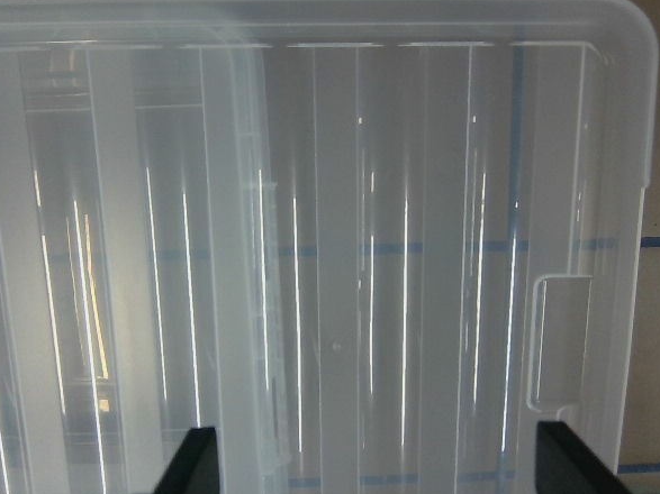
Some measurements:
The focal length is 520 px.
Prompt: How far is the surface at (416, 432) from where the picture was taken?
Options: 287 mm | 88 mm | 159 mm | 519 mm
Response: 519 mm

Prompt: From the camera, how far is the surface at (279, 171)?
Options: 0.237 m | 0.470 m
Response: 0.470 m

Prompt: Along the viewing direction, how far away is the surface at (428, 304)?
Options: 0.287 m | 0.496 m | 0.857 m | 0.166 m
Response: 0.496 m

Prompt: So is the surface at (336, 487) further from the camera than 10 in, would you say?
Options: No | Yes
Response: Yes

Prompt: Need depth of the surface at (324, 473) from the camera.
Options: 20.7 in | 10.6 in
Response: 20.7 in

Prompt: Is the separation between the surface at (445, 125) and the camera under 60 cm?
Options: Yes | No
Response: Yes

